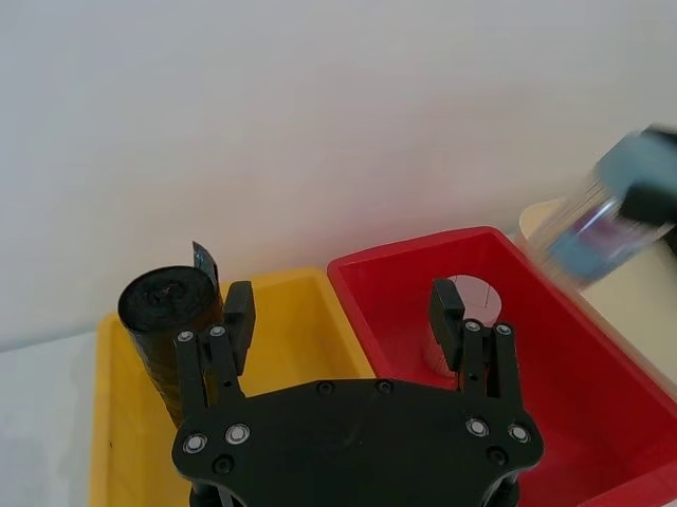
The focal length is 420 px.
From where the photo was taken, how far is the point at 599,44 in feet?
1.343

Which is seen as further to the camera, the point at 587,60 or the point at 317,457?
the point at 587,60

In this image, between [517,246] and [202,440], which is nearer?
[202,440]

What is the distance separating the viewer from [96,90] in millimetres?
290

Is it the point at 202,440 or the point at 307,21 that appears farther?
the point at 307,21

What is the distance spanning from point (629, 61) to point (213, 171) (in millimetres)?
443

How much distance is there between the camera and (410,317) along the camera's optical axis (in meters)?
0.437

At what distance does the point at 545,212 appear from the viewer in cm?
46.9

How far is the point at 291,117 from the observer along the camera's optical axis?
13.72 inches

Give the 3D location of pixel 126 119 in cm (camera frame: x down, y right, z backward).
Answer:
(-10.1, -15.8, -30.9)

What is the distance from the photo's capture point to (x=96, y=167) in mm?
325

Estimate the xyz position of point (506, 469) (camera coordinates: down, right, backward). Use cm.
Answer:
(4.9, 3.9, -9.4)

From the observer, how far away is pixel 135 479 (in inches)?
11.65

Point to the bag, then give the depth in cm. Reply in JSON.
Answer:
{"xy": [160, 316], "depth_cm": 20.7}

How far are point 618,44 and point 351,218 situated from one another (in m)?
0.321

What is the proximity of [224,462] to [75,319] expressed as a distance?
39.0 centimetres

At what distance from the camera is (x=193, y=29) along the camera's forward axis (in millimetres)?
283

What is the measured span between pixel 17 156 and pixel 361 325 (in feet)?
0.950
